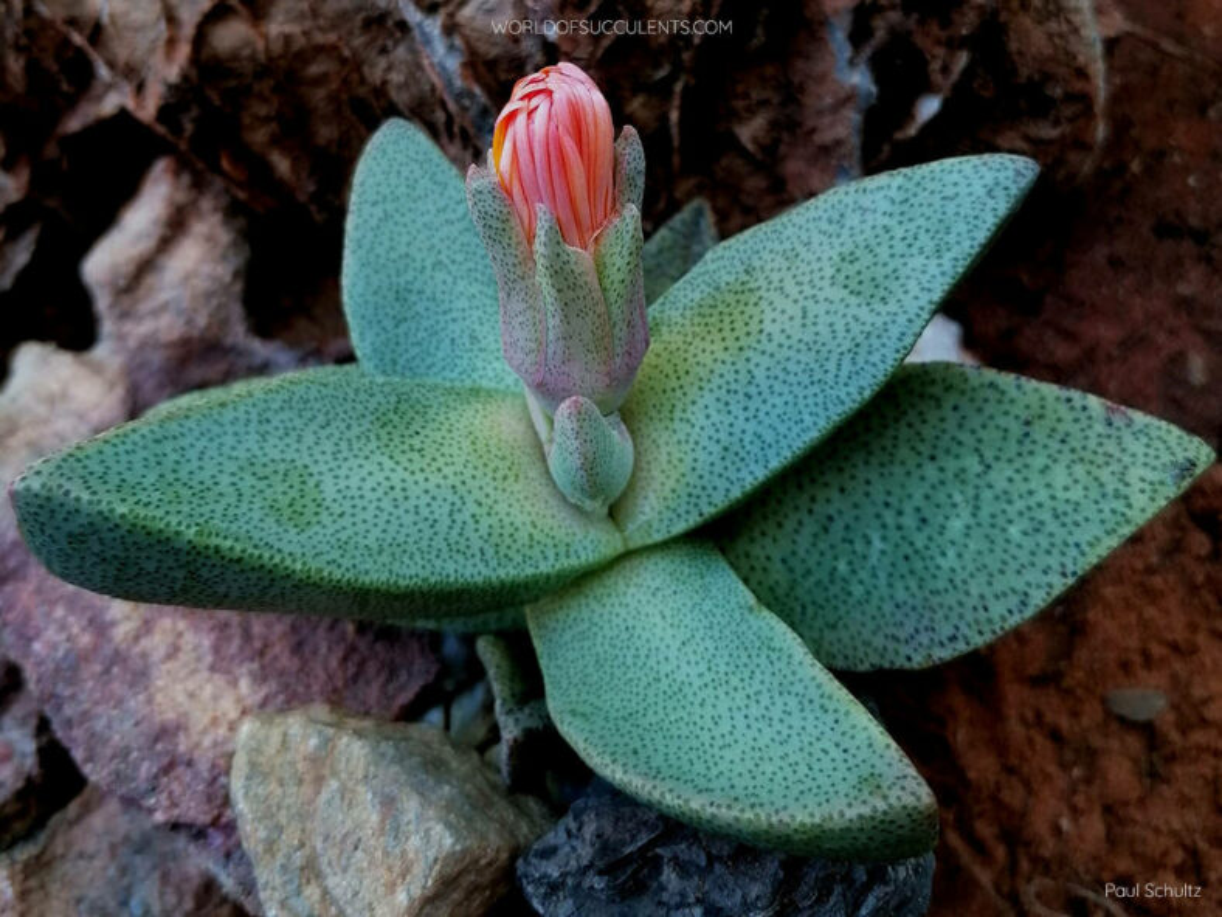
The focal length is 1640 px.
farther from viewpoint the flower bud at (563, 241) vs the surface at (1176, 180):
the surface at (1176, 180)
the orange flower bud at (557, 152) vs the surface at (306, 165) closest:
the orange flower bud at (557, 152)
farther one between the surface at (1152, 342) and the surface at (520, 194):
the surface at (1152, 342)
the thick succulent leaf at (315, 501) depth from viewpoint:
0.118 m
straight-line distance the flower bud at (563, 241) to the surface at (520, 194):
0.005 m
